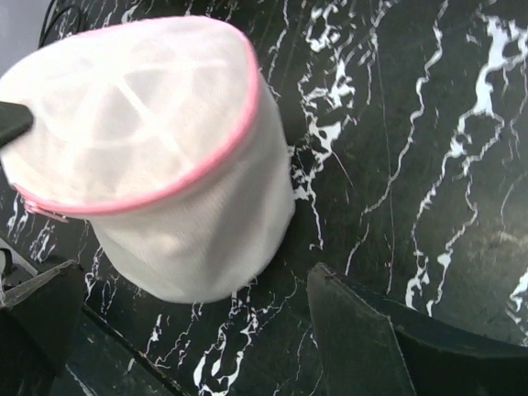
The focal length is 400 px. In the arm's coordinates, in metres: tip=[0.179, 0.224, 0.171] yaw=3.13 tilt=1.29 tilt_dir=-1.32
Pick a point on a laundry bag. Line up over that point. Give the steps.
Laundry bag: pixel (149, 156)
Going straight down, the gripper lands at: (358, 305)
Gap right in the picture: about -0.044 m
Gap up in the picture: about 0.068 m
Picture right, in the arm's axes = (cos(yaw), sin(yaw)) = (cos(3.13), sin(3.13)) = (-1.000, 0.012)
Picture up, in the arm's axes = (-sin(yaw), cos(yaw)) = (-0.012, -1.000)
Move = gap right * picture right + gap up * picture up = -0.044 * (-1.000, 0.012) + 0.068 * (-0.012, -1.000) = (0.043, -0.069) m
New position = tip + move = (0.179, 0.224) + (0.043, -0.069) = (0.222, 0.155) m
Distance to move = sqrt(0.043^2 + (-0.069)^2) = 0.081 m
Lined up before the move (within 0.02 m)? 0.081 >= 0.02, so no
